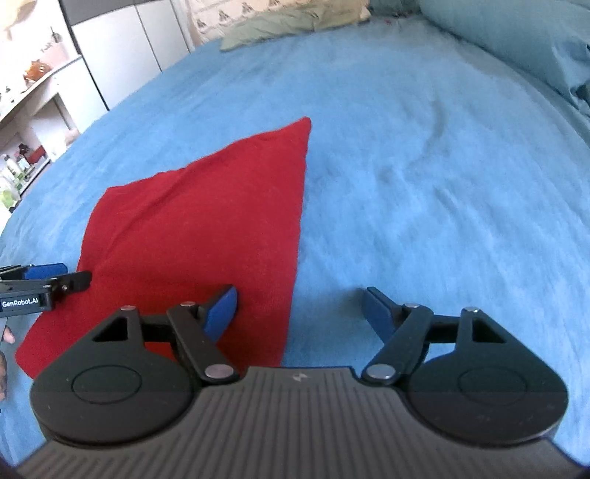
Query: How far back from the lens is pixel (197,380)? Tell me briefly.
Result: Pixel (197,380) lies at roughly 5.7 centimetres from the camera.
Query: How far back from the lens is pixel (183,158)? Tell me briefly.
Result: Pixel (183,158) lies at roughly 29.8 centimetres from the camera.
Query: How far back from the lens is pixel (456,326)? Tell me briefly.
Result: Pixel (456,326) lies at roughly 7.9 centimetres from the camera.
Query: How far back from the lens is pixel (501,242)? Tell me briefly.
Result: Pixel (501,242) lies at roughly 13.9 centimetres from the camera.
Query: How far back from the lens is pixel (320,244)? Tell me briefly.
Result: Pixel (320,244) lies at roughly 16.8 centimetres from the camera.
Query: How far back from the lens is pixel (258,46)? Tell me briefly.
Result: Pixel (258,46) lies at roughly 89.2 centimetres from the camera.
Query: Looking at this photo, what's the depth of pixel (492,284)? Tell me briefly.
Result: The range from the camera to pixel (492,284) is 12.3 centimetres.
